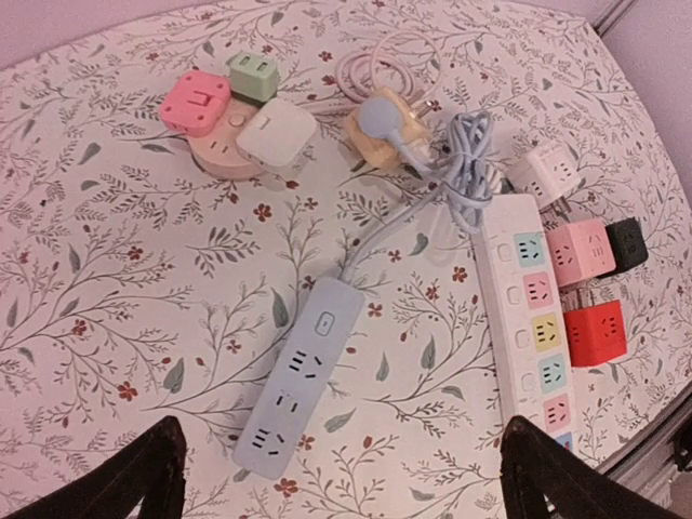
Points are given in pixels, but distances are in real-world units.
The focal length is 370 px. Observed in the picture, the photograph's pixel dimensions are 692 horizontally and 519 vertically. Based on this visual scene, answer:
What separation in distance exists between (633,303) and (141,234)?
0.583 metres

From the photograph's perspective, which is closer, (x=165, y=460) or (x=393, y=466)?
(x=165, y=460)

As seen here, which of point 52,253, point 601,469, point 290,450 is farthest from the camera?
point 601,469

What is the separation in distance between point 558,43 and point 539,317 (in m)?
0.499

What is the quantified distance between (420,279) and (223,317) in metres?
0.183

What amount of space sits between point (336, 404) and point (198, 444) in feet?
0.418

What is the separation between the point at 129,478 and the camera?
62mm

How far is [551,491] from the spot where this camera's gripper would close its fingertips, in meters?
0.056

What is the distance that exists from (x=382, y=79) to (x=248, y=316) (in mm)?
303

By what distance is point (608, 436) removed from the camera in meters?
0.329

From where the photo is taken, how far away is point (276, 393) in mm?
271

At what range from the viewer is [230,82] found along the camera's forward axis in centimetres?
30.6

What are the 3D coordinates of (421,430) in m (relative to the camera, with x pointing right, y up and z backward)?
(0.072, -0.161, -0.305)

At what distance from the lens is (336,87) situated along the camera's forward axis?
38.6cm

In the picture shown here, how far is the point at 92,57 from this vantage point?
35.3 centimetres

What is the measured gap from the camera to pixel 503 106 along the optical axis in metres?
0.421

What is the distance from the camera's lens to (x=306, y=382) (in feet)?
0.908

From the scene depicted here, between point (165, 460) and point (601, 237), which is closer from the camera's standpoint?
point (165, 460)

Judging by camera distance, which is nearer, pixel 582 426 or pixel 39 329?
pixel 39 329

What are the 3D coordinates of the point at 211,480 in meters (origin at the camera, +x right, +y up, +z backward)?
(-0.114, -0.197, -0.266)

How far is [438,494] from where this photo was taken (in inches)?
11.43

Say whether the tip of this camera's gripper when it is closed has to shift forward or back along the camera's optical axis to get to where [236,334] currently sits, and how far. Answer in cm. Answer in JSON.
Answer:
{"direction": "forward", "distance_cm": 21.1}

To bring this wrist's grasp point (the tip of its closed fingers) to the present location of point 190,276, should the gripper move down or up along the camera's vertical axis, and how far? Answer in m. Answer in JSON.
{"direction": "up", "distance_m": 0.033}

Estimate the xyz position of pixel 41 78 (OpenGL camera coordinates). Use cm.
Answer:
(-39.7, 23.3, -33.6)

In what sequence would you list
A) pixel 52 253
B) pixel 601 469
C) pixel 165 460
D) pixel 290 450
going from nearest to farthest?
pixel 165 460
pixel 290 450
pixel 52 253
pixel 601 469

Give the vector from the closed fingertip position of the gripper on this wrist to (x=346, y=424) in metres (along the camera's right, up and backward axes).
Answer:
(0.003, -0.095, -0.205)

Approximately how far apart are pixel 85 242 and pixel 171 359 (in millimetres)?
145
